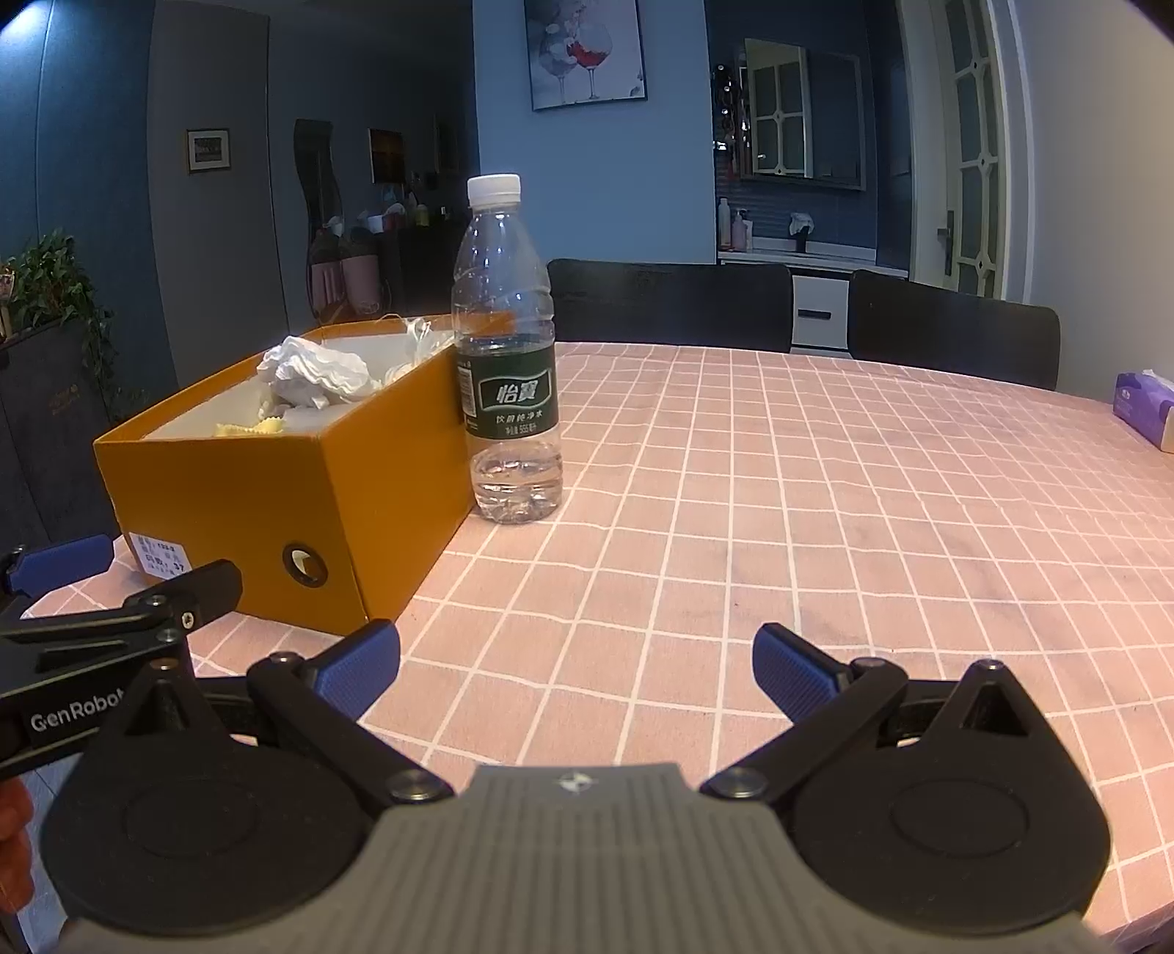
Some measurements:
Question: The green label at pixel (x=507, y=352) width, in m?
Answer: around 0.059 metres

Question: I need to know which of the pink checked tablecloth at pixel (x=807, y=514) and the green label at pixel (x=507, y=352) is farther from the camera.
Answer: the pink checked tablecloth

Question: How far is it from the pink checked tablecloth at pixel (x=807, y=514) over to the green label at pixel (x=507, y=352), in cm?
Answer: around 22.8 centimetres

